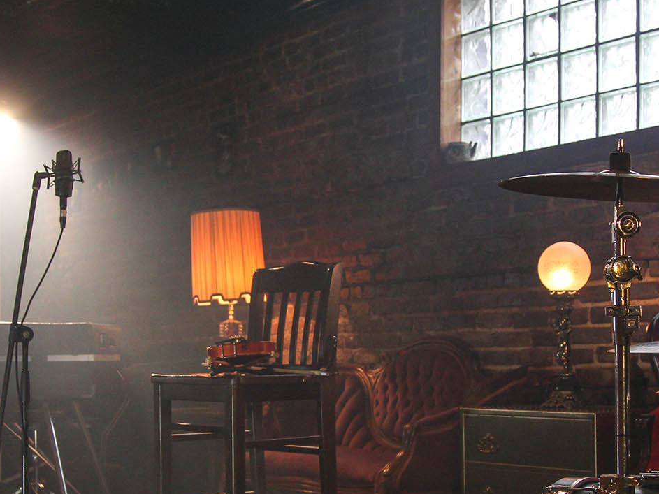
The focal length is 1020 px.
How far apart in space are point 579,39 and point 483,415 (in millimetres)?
1918

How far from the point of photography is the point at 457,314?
5.36 m

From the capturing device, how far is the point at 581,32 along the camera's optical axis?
498 cm

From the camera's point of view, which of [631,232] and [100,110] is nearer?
[631,232]

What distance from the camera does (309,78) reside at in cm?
645

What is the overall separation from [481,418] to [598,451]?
23.5 inches

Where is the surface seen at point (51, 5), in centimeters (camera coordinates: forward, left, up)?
(755, 202, 176)

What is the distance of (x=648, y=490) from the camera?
2.66 metres

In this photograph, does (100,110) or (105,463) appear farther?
(100,110)

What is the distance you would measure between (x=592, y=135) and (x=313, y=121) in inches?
80.6

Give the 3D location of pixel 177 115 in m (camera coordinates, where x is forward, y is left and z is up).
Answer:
(7.65, 1.12, 0.97)

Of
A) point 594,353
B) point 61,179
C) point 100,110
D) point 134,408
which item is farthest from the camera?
point 100,110

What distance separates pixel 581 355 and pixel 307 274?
1.50 meters

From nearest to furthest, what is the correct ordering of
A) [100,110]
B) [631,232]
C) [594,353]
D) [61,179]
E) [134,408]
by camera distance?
[631,232], [61,179], [594,353], [134,408], [100,110]

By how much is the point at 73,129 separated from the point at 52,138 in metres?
0.51

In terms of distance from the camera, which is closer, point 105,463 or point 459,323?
point 459,323

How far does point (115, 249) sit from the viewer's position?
8.40 meters

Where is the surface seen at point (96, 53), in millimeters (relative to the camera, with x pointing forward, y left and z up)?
(8418, 1888, 1572)

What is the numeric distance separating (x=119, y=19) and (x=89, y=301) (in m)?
2.43

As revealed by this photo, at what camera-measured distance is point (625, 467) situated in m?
2.43

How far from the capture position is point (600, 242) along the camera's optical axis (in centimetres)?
472

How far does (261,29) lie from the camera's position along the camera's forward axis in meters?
6.87

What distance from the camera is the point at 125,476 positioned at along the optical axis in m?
6.99
